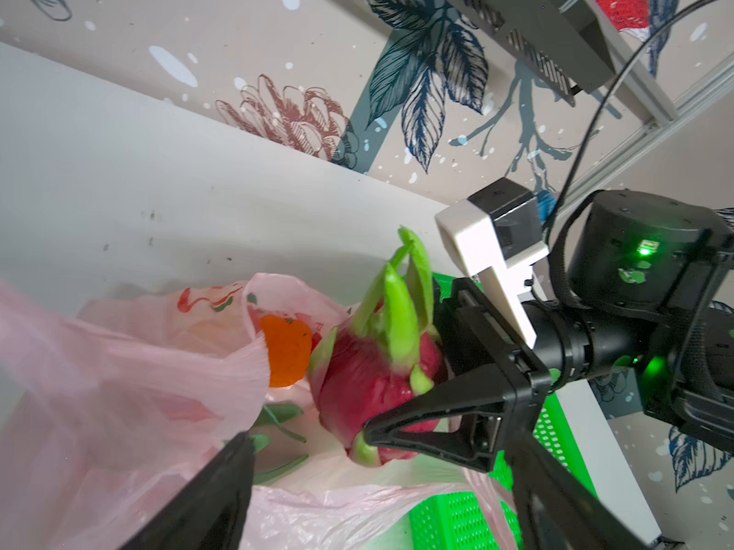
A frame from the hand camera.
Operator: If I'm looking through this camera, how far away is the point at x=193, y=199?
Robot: 43.2 cm
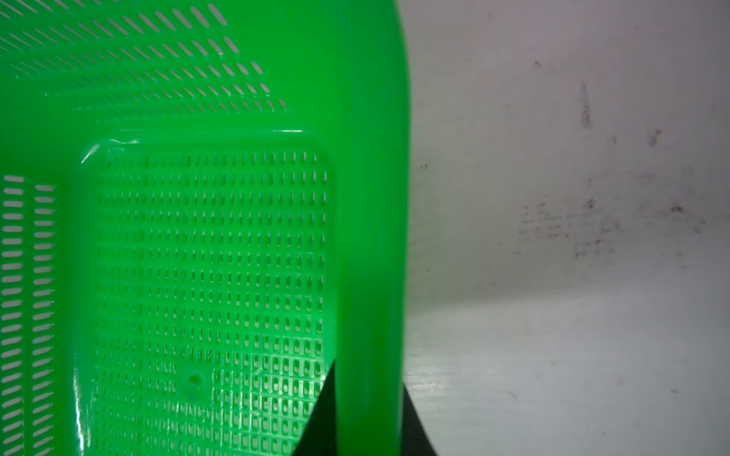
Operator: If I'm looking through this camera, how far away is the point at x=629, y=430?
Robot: 12.9 cm
